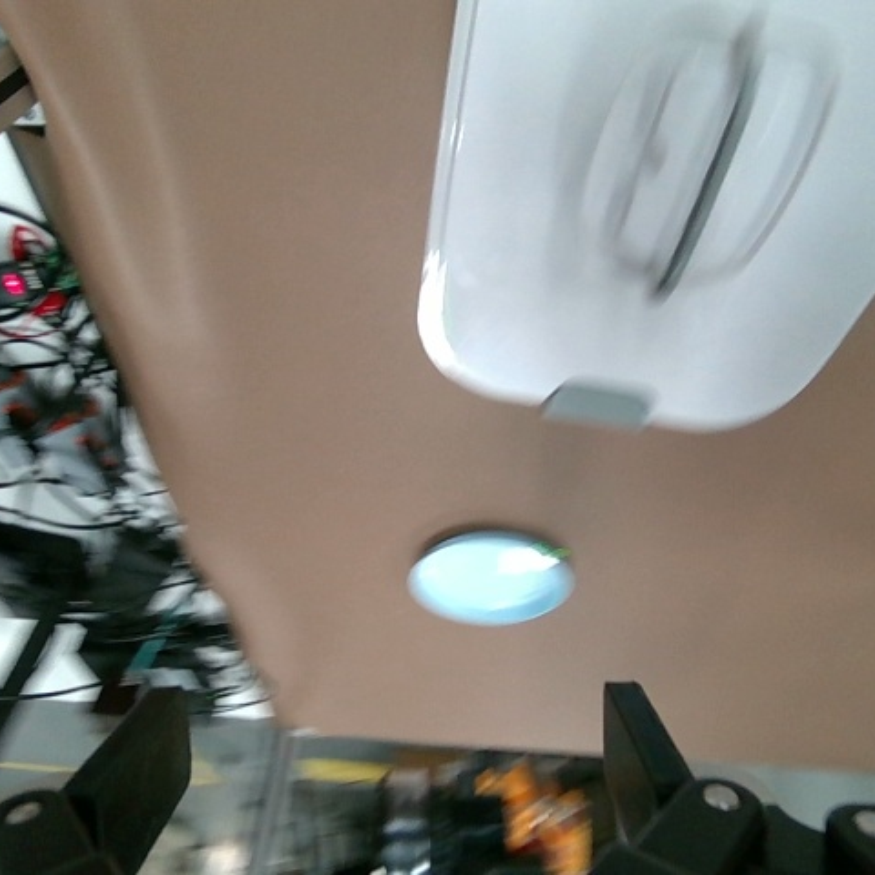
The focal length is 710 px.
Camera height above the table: 18.7 inches
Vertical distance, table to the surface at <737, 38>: 5.9 inches
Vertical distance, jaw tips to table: 16.1 inches
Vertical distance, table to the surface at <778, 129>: 6.0 inches
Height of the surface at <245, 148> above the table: 0.0 inches
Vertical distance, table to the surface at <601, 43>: 5.9 inches
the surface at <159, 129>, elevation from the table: 0.0 inches
